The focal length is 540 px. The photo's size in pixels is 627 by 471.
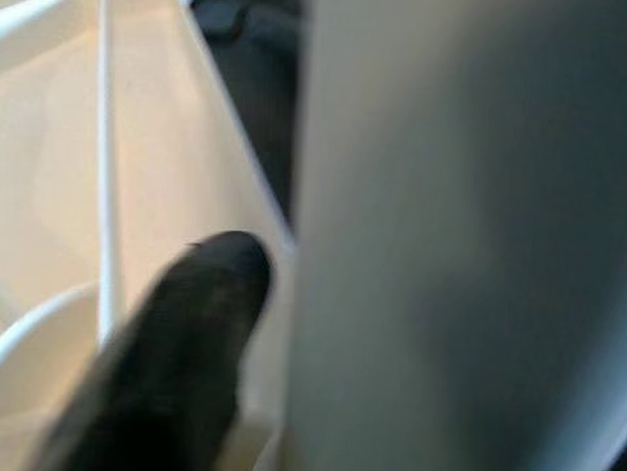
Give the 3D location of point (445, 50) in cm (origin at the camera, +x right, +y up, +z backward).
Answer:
(1.5, 2.1, -5.8)

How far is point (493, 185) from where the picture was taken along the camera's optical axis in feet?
0.185

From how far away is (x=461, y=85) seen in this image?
2.25 inches

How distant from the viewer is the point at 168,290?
0.073m

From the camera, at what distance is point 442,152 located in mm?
60

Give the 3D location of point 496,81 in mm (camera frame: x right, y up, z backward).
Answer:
(19, 16, -54)

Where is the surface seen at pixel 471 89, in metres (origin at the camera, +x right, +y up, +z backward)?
(0.017, 0.016, -0.056)

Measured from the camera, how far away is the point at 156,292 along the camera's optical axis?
7.5cm

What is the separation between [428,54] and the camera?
0.195 ft

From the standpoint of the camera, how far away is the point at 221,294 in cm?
7.2

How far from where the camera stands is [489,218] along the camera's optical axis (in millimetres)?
58

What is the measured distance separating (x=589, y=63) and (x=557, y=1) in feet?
0.034

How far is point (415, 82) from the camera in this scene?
62mm
